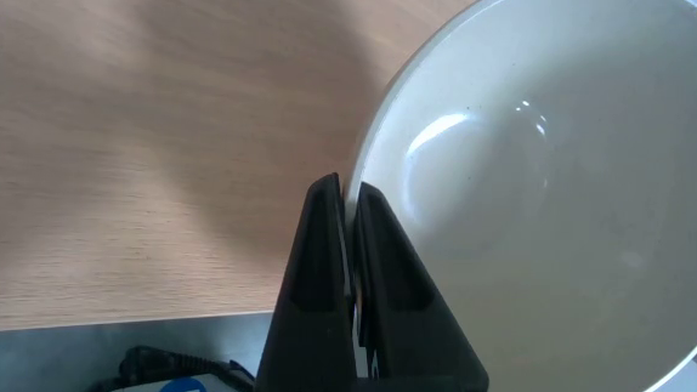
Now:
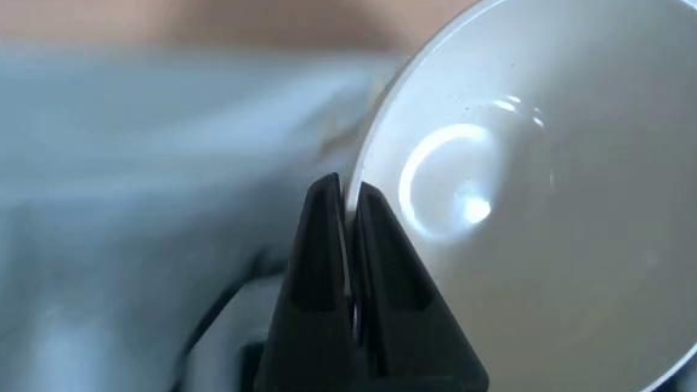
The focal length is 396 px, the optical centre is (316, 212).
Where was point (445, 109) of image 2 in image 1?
moved
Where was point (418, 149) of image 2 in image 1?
moved
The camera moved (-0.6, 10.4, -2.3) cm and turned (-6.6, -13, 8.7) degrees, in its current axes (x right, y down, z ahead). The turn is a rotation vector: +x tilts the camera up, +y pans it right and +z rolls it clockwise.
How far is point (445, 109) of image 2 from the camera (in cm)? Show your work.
Match in image 1: it moved, so can't triangulate
Depth ≈ 15.0 cm
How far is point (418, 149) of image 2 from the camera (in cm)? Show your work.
Match in image 1: it moved, so can't triangulate
Depth ≈ 15.9 cm
